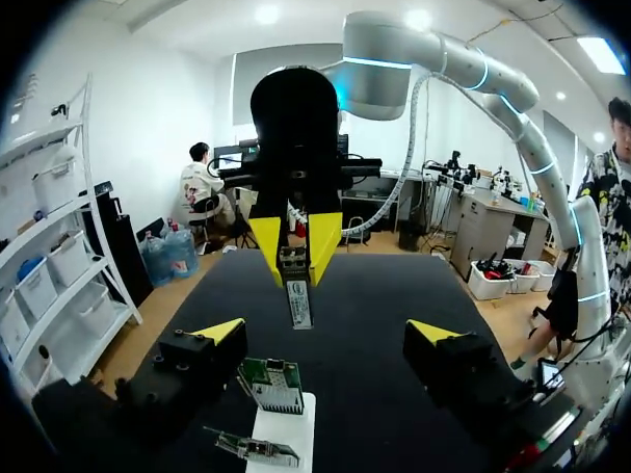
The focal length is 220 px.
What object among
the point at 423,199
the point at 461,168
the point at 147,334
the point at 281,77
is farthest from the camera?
the point at 423,199

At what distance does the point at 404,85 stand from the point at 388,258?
0.47m

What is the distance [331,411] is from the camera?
9.13 inches

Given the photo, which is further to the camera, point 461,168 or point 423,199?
point 423,199

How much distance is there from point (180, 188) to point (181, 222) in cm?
69.7

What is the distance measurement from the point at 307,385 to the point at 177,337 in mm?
278

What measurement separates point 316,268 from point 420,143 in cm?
305.1

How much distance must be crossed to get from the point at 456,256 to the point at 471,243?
275mm

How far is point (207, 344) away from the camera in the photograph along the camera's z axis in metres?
0.07

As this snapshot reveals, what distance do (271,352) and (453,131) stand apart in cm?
327.1

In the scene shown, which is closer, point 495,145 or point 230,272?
point 230,272

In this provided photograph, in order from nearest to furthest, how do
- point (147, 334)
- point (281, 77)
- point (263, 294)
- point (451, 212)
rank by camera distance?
point (281, 77)
point (263, 294)
point (147, 334)
point (451, 212)

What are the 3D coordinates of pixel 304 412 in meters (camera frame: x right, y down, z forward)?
(-0.019, 0.241, 0.229)

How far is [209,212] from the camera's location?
6.662ft

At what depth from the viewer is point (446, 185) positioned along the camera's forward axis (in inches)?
77.38

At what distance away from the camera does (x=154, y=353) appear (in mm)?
284

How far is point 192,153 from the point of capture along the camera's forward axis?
75.89 inches

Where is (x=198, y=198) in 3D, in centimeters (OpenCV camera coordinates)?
(-114.6, -38.0, 189.6)

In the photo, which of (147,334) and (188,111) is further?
(188,111)

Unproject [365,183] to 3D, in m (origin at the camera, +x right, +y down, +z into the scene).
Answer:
(0.640, -0.689, 2.725)

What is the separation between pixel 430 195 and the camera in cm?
241.7

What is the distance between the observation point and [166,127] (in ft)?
6.22

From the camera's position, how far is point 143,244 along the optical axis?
1.49 metres
